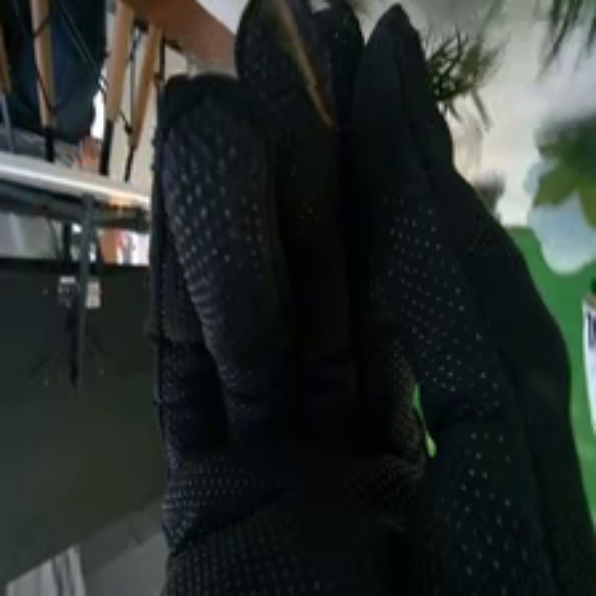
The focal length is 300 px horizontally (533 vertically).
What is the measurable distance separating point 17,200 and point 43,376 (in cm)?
20.2

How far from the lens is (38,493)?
2.022ft

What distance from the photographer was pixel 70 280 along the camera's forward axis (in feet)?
2.118

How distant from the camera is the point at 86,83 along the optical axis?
78.1 centimetres

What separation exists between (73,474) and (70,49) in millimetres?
583

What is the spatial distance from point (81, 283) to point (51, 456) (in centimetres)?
21.6

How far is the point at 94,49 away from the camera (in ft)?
2.558

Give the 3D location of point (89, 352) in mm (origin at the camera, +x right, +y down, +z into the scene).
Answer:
(-479, 72, 674)

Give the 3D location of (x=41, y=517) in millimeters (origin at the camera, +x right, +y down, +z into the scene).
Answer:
(-540, 260, 621)

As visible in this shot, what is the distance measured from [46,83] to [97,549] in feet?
11.647

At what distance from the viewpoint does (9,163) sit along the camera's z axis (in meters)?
0.470

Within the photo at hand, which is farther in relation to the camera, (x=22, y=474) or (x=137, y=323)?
(x=137, y=323)

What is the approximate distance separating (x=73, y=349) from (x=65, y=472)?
15.1cm

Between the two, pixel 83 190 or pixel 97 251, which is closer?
pixel 83 190

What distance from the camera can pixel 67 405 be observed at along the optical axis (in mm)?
648

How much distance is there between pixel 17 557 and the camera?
1.952ft

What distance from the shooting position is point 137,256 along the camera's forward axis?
2.710 feet

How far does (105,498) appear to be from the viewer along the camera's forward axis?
71.1 cm

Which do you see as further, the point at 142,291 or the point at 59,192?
the point at 142,291

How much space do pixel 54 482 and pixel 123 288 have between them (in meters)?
0.270

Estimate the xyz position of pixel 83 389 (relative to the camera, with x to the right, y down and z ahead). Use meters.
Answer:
(-0.488, 0.119, 0.669)
